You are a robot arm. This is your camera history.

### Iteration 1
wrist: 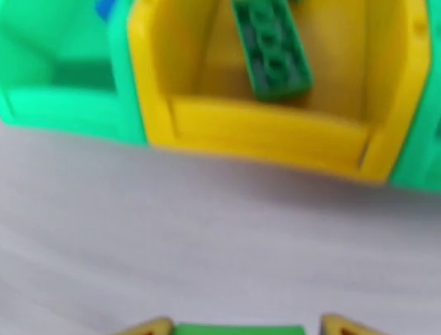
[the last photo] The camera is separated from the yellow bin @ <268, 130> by 151 mm.

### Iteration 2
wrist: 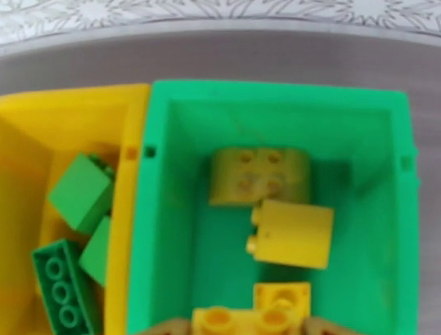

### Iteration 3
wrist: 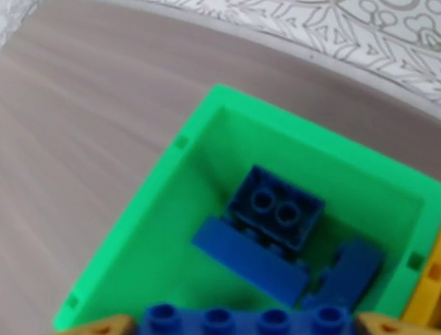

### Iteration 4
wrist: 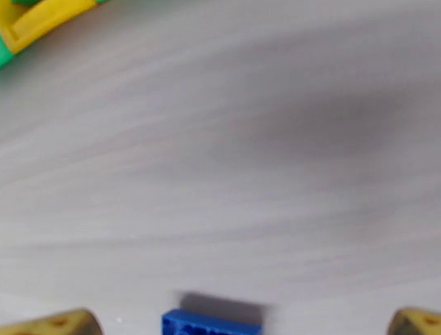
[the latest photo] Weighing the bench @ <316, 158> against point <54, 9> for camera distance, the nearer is the bench @ <316, 158>.
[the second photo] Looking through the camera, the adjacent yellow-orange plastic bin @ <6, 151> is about 188 mm away.

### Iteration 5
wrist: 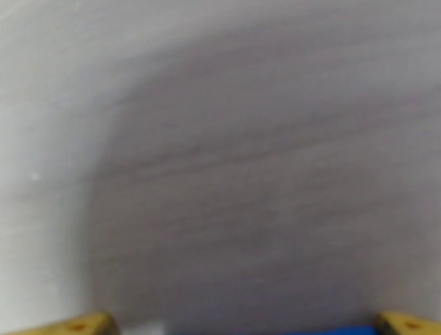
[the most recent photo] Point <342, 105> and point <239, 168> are 29 mm apart.
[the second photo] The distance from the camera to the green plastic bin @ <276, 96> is 146 mm.

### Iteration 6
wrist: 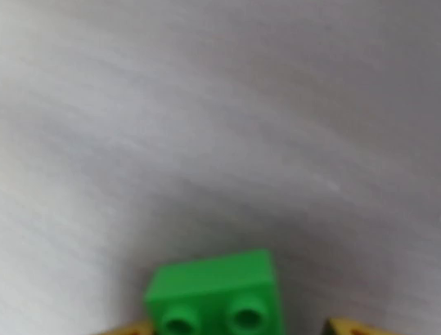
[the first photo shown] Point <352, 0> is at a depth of 192 mm.
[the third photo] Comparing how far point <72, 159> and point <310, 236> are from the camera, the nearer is point <310, 236>.
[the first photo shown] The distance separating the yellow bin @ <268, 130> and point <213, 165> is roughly 56 mm.
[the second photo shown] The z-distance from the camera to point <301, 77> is 233 mm.
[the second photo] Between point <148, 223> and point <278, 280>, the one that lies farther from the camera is point <278, 280>.
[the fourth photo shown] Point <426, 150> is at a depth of 176 mm.
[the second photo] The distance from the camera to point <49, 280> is 197 mm.
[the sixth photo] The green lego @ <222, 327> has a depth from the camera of 71 mm.
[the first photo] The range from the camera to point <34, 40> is 201 mm.
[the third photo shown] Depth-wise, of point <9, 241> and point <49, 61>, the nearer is point <9, 241>.
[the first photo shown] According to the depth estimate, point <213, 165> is 199 mm from the camera.
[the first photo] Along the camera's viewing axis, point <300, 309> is 179 mm out.
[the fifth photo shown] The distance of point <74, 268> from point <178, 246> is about 36 mm.
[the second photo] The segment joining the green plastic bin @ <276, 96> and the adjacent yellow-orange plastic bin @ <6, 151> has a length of 171 mm.
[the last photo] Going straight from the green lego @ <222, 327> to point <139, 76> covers 66 mm.
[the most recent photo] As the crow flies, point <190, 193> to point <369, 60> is 60 mm.
